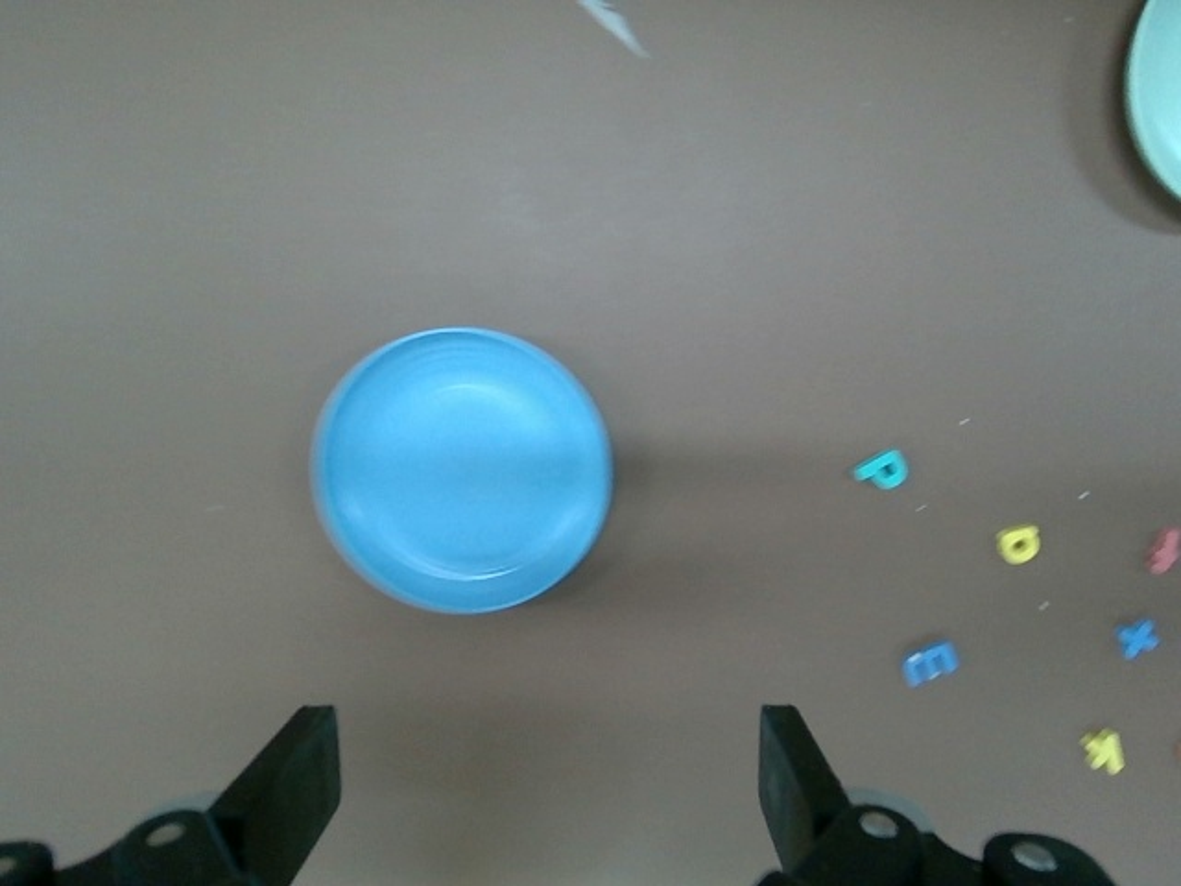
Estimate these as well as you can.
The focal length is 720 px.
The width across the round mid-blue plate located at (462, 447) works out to 0.201 metres.
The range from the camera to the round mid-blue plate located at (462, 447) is 0.500 metres.
